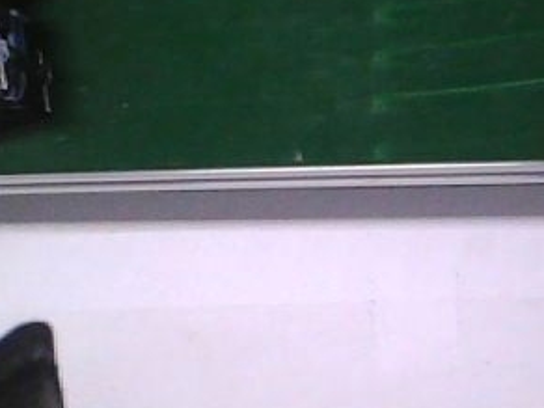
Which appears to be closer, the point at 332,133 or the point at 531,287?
the point at 332,133

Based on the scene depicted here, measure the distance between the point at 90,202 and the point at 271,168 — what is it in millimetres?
120

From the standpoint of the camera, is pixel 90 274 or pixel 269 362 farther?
pixel 90 274

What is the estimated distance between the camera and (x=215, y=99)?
0.978ft

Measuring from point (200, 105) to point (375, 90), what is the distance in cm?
5.8

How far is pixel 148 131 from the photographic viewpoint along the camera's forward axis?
0.30m

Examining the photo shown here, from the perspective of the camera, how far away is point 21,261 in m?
0.39

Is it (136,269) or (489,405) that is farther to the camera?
(136,269)

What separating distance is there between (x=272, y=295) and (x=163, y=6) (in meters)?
0.12

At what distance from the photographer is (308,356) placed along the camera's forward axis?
342mm

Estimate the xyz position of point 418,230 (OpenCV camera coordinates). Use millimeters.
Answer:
(55, 10, 340)

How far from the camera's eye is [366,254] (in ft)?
1.13

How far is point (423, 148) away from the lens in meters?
0.27

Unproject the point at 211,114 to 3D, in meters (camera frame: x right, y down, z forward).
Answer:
(-0.020, -0.029, 0.297)

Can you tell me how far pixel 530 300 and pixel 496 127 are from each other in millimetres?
83

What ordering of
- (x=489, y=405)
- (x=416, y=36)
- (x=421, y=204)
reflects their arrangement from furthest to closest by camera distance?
(x=421, y=204) > (x=489, y=405) > (x=416, y=36)

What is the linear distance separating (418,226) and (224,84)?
3.73 inches

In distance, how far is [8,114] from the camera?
309 millimetres

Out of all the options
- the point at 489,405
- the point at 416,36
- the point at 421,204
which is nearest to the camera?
the point at 416,36

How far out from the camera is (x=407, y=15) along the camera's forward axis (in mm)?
285

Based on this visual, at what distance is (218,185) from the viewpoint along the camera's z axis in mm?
306

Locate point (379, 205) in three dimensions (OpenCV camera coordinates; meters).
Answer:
(0.041, 0.001, 0.346)

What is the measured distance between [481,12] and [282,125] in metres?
0.07
